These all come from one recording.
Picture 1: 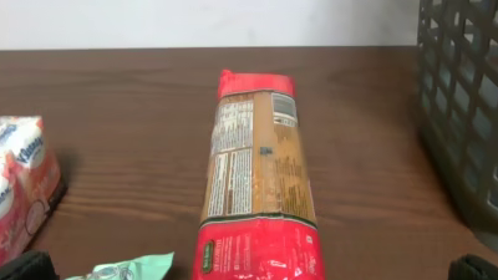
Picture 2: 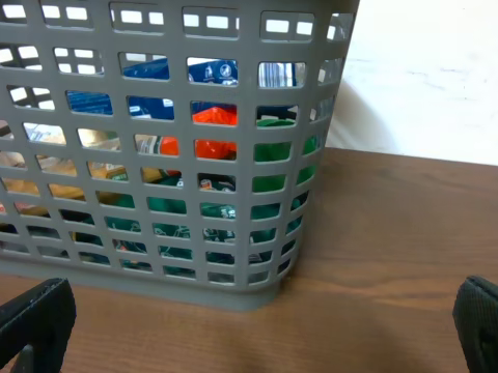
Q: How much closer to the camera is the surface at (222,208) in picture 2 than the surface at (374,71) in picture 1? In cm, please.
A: 27.0
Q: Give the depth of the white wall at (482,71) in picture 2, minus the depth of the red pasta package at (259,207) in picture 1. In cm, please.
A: 21.4
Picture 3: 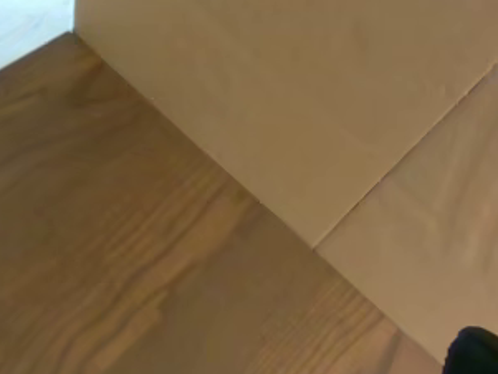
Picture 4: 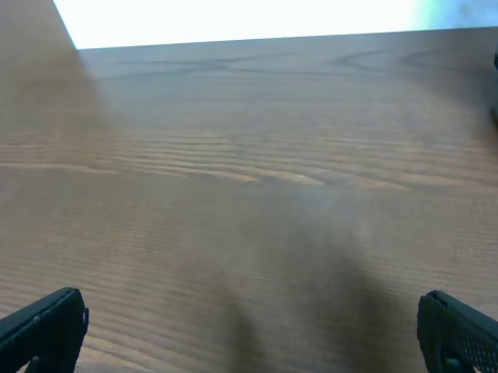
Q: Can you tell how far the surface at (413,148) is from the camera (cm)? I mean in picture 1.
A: 39.5
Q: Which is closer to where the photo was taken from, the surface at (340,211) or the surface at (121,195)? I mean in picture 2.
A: surface at (121,195)
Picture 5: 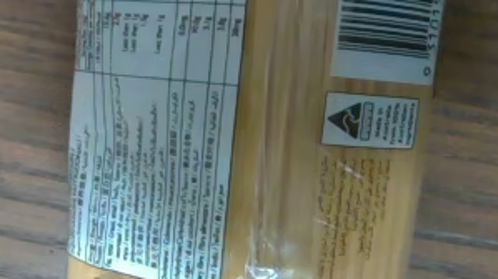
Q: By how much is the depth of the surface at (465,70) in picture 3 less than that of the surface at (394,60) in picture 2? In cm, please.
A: 13.8
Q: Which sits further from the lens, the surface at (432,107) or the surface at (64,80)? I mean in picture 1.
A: surface at (64,80)
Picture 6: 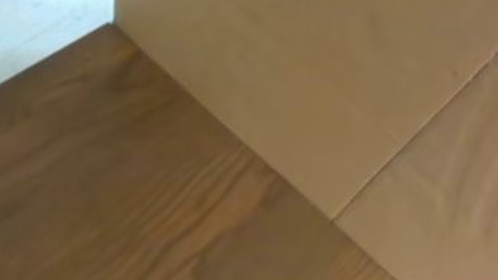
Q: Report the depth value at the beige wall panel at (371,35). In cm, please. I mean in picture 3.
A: 41.6
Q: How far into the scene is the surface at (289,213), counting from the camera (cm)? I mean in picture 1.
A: 28.7
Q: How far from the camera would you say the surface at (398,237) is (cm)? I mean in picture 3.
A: 52.5
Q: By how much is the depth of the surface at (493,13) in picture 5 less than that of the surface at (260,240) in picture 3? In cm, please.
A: 46.2
